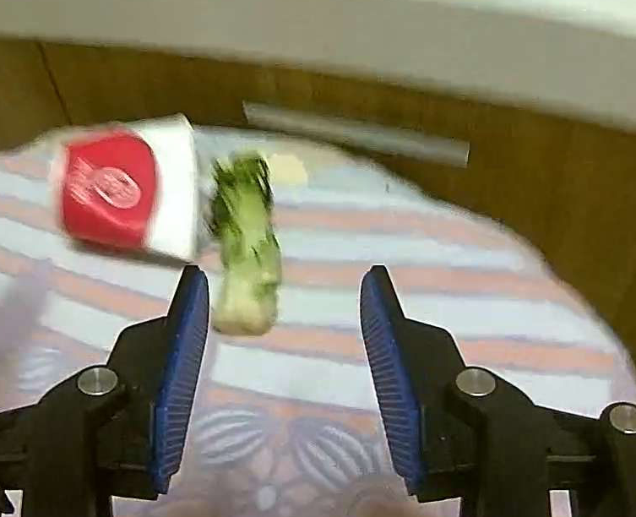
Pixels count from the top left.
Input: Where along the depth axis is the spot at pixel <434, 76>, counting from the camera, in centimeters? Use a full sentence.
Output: From the lens, the spot at pixel <434, 76> is about 24.0 cm away.
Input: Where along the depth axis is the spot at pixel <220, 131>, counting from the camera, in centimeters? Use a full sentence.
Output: From the lens, the spot at pixel <220, 131> is about 32.3 cm away.
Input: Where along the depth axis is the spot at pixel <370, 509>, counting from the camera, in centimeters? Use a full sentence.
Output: From the lens, the spot at pixel <370, 509> is about 17.6 cm away.
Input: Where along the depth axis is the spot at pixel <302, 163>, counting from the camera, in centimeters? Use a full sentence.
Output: From the lens, the spot at pixel <302, 163> is about 29.7 cm away.
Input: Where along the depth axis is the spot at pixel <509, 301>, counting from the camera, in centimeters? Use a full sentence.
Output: From the lens, the spot at pixel <509, 301> is about 22.1 cm away.
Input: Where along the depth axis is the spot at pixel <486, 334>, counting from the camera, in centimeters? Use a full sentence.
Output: From the lens, the spot at pixel <486, 334> is about 21.3 cm away.
